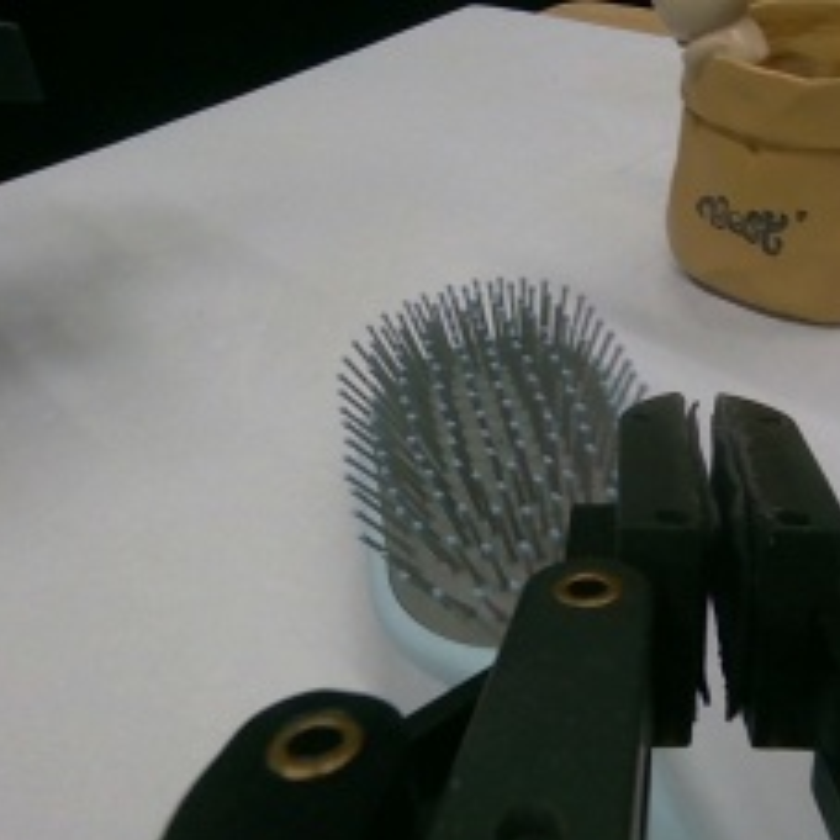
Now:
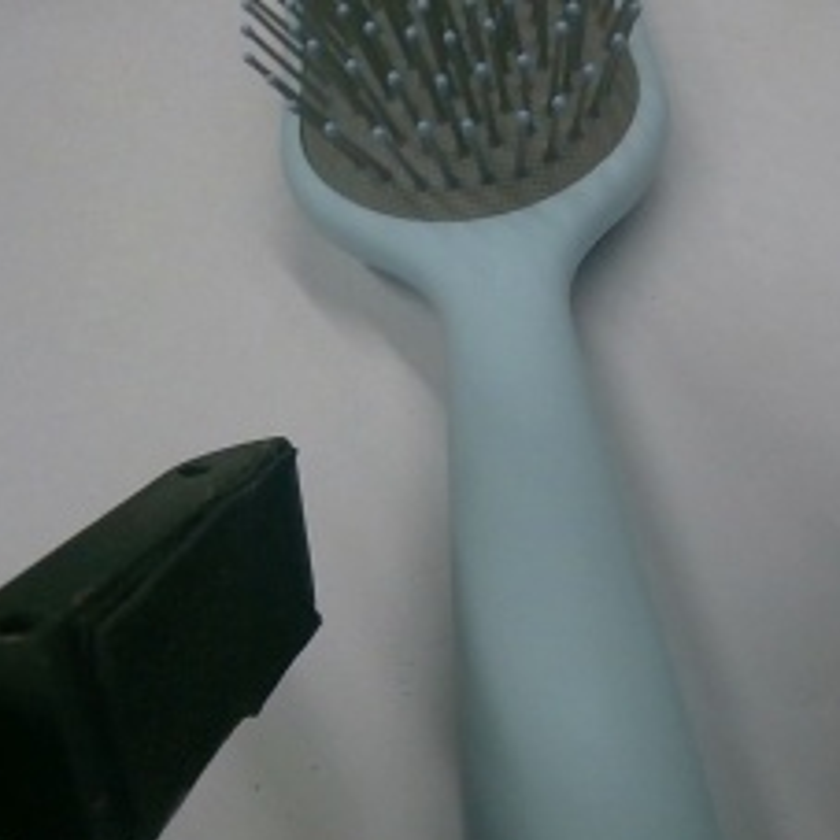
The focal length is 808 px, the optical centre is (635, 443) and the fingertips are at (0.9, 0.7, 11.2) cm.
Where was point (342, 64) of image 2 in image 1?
[443, 540]
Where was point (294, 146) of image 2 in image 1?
[383, 586]
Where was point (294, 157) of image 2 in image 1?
[382, 594]
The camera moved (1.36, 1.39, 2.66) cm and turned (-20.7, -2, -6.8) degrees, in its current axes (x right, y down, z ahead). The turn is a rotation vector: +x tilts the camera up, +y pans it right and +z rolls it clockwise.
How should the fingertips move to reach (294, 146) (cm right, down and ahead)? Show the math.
Same point in image 1: (383, 586)
Lens distortion: small
Without the rotation = (383, 586) rotated by (20.7, 2, 6.8) degrees = (414, 262)
Shift in x = 414 - 294 = 120 px
Pixels from centre = 414 - 635 = -221 px
Depth = (focal length * move right - pixels from centre * move ahead) / shift = (808 * 1.36 - (-221) * 2.66) / 120 = (1098.88 - (-587.86)) / 120 = 1686.74 / 120 = 14.1 cm
Right of the camera = (x - centre x) * depth / focal length = (294 - 635) * 14.1 / 808 = -6.0 cm
Down from the camera = (y - centre y) * depth / focal length = (146 - 443) * 14.1 / 808 = -5.2 cm
From the fingertips = (right, down, depth) - fingertips = (-6.0, -5.2, 14.1) - (0.9, 0.7, 11.2) = (-6.9, -5.9, 2.9) cm
Would closing now pinch that exact spot? no
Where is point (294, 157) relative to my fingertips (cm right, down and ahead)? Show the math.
Same point in image 1: (382, 594)
Lens distortion: small
Without the rotation = (382, 594) rotated by (20.7, 2, 6.8) degrees = (413, 270)
Shift in x = 413 - 294 = 119 px
Pixels from centre = 413 - 635 = -222 px
Depth = (focal length * move right - pixels from centre * move ahead) / shift = (808 * 1.36 - (-222) * 2.66) / 119 = (1098.88 - (-590.52)) / 119 = 1689.4 / 119 = 14.2 cm
Right of the camera = (x - centre x) * depth / focal length = (294 - 635) * 14.2 / 808 = -6.0 cm
Down from the camera = (y - centre y) * depth / focal length = (157 - 443) * 14.2 / 808 = -5.0 cm
From the fingertips = (right, down, depth) - fingertips = (-6.0, -5.0, 14.2) - (0.9, 0.7, 11.2) = (-6.9, -5.7, 3.0) cm
Would closing now pinch that exact spot? no
